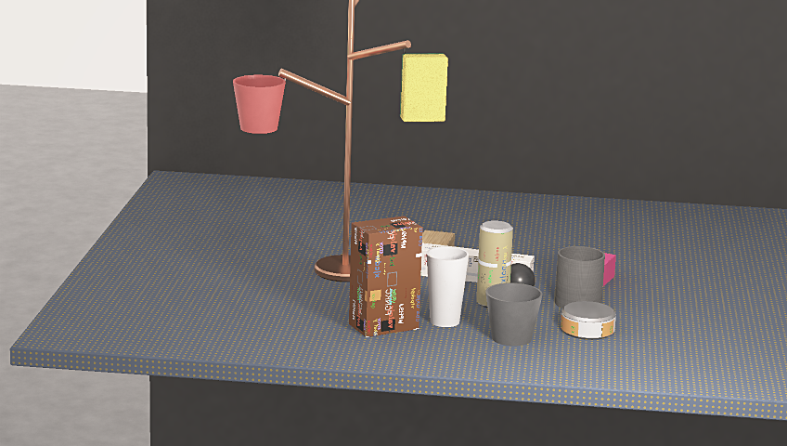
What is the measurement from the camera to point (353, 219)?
3503 millimetres

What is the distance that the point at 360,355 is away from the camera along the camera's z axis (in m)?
2.879

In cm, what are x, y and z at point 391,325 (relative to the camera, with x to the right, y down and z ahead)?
(-0.4, 15.8, 296.4)

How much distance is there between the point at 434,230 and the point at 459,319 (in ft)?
1.510

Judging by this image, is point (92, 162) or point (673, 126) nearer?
point (673, 126)

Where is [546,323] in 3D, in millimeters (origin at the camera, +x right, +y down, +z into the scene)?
(241, 159, 3029)

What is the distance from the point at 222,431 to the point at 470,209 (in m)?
0.747

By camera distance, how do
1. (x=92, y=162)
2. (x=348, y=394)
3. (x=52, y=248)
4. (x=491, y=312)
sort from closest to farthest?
(x=491, y=312) < (x=348, y=394) < (x=52, y=248) < (x=92, y=162)

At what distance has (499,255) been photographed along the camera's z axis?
120.29 inches

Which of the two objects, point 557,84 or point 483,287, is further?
point 557,84

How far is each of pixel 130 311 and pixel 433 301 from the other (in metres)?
0.479

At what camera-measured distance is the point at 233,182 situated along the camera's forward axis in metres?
3.700

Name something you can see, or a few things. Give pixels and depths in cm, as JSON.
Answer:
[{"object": "can", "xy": [494, 256], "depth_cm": 305.5}, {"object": "box", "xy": [385, 276], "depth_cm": 293.3}]

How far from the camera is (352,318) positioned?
298.5cm

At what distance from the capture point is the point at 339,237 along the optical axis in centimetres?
340.5

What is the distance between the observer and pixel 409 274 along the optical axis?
9.685 ft

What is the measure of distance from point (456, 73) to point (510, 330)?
84.4 cm

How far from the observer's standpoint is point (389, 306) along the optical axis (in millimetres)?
2952
